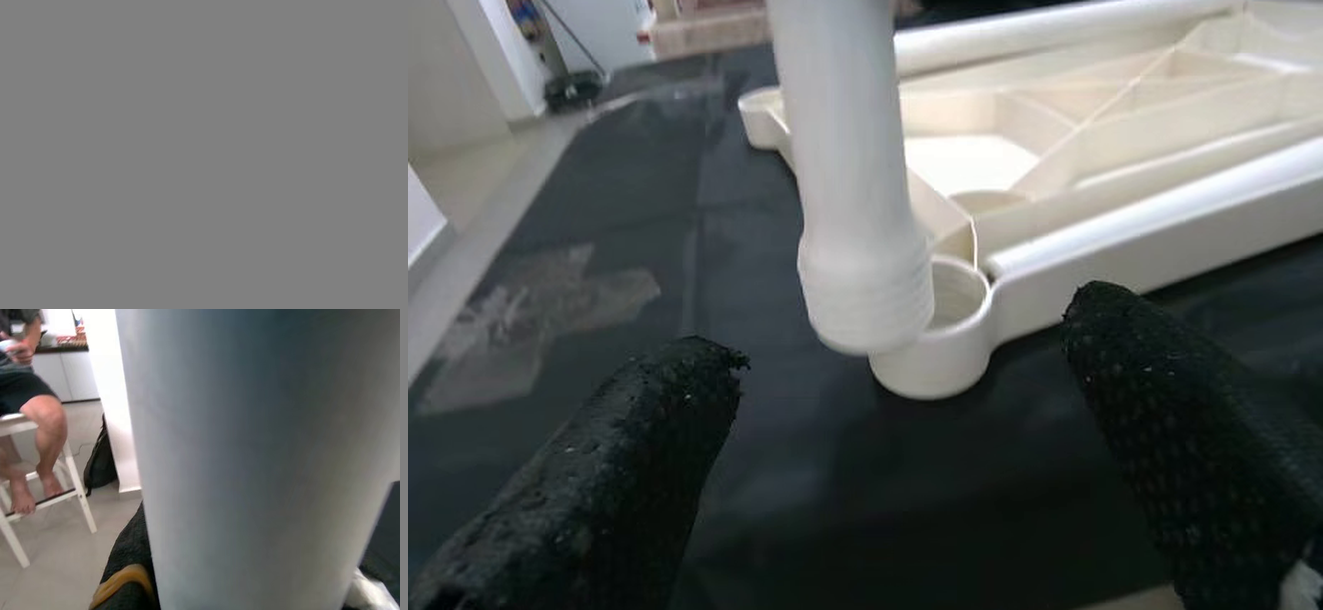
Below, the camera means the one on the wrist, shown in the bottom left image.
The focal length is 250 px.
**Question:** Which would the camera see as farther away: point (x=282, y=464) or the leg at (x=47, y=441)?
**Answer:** leg at (x=47, y=441)

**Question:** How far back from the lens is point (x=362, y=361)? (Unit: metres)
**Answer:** 0.038

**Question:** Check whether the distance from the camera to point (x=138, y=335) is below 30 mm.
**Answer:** No

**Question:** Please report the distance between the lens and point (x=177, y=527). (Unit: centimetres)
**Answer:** 5.3

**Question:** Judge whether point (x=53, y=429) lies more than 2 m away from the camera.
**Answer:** No

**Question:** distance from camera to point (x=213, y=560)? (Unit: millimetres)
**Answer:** 54

